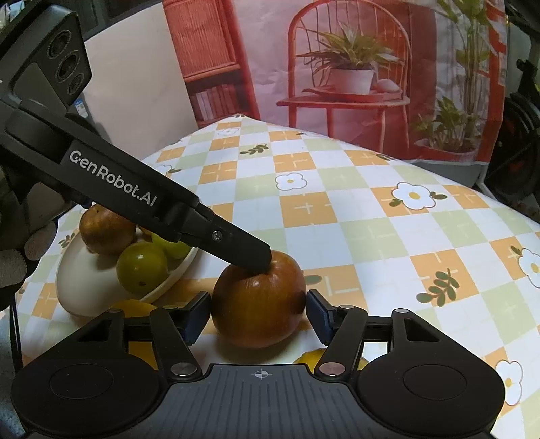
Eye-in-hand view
Within the frame, could more equal-width items be lined up side by side to the left of the plate located at (88, 287) than to its right?
Answer:
No
Moving the plate located at (88, 287) the least distance sideways to touch a side border, which border, left or right, would it touch?
Answer:
Left
